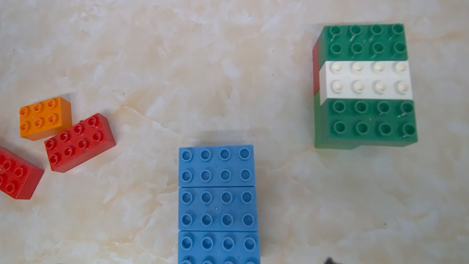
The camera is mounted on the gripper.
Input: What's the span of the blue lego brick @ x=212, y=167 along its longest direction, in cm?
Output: 6.3 cm or so.
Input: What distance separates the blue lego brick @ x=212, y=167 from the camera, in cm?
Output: Estimated at 22.2 cm.
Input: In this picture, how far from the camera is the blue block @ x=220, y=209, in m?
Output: It's roughly 0.213 m from the lens.
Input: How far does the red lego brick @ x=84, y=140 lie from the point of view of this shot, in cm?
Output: Close to 26.6 cm.
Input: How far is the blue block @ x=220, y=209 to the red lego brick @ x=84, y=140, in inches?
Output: That's roughly 6.0 in.
